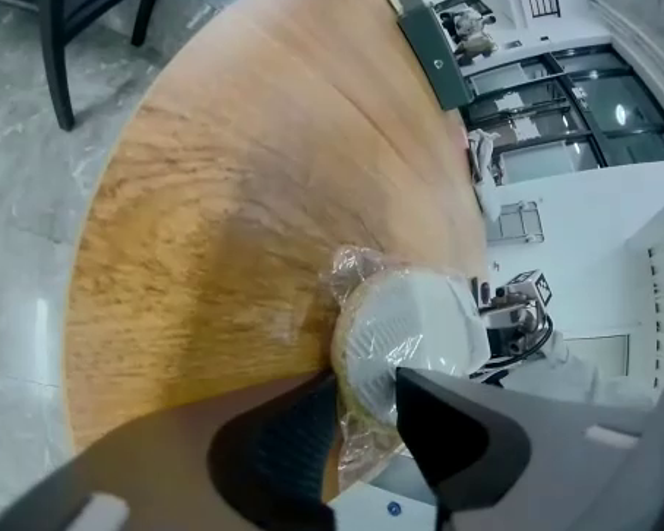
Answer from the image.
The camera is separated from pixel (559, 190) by 2.07 m.
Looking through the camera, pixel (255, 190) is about 0.09 m away.
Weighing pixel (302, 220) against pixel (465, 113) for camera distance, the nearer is pixel (302, 220).
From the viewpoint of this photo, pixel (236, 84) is 0.08 m away.
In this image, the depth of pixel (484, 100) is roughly 3.30 m.
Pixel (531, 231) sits 2.33 m from the camera.
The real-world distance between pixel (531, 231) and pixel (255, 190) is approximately 3.62 m.
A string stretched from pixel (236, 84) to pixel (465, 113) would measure 5.53 m.
